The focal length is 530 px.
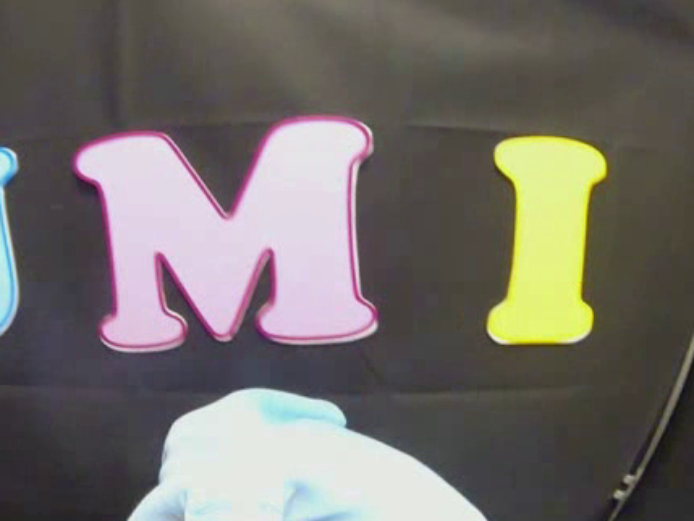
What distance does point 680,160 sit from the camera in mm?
640

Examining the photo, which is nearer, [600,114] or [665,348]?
[600,114]

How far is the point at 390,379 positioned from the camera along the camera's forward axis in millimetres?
656

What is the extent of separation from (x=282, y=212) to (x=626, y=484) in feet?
2.484

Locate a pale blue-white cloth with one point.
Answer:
(296, 489)

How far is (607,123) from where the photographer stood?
24.49 inches

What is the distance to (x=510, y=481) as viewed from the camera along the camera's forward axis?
707 millimetres

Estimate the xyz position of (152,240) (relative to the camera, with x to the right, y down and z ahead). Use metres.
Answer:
(-0.228, -0.031, 0.598)

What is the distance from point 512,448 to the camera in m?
0.695

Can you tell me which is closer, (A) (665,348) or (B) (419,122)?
(B) (419,122)

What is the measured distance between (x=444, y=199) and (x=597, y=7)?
0.404m

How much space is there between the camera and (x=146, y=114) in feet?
1.874

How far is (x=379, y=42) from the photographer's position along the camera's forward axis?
0.582m

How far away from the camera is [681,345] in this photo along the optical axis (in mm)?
695

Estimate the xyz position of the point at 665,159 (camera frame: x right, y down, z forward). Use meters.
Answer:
(0.456, -0.173, 0.638)

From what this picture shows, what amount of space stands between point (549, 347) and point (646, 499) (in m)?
0.408

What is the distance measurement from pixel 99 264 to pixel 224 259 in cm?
15.6

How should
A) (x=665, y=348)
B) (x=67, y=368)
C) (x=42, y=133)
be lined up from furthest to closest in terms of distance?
(x=665, y=348)
(x=67, y=368)
(x=42, y=133)
